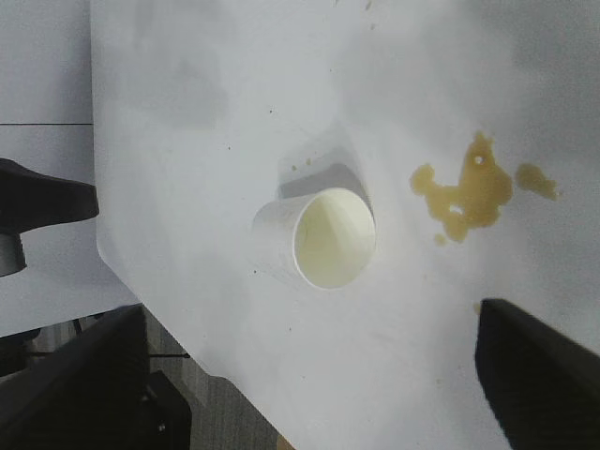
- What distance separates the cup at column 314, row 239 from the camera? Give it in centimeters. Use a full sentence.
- From the lens, the cup at column 314, row 239 is about 40.2 centimeters away.
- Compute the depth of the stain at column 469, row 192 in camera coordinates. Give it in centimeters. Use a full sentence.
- The stain at column 469, row 192 is at a depth of 29.2 centimeters.
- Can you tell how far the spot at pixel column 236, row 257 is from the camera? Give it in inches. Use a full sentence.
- The camera is separated from the spot at pixel column 236, row 257 by 19.8 inches.
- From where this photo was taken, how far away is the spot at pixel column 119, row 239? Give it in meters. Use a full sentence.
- The camera sees the spot at pixel column 119, row 239 at a depth of 0.769 meters.
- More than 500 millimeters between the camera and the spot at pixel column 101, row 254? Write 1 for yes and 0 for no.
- 1
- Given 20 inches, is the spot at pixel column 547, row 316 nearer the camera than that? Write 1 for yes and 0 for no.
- 1
